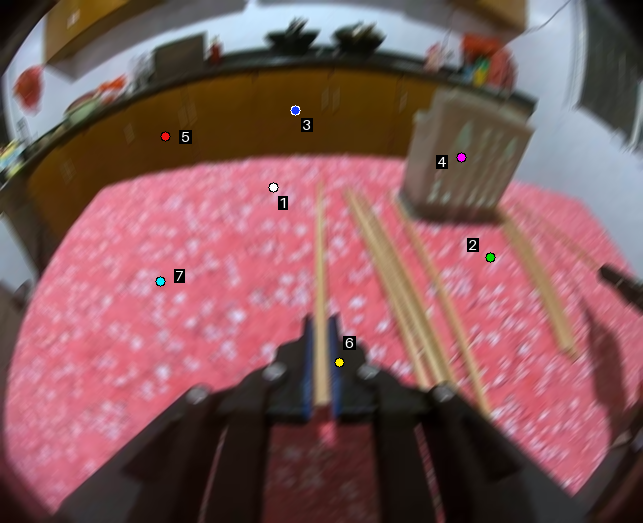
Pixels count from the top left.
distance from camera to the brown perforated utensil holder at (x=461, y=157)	7.7 inches
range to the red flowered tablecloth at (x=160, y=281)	7.5 inches
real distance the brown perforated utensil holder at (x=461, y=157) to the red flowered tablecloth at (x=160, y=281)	12.1 inches
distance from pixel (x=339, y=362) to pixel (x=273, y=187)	9.8 inches
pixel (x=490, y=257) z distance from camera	8.8 inches
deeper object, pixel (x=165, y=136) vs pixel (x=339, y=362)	Pixel (x=165, y=136)
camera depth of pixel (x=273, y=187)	11.4 inches
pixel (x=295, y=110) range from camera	43.3 inches
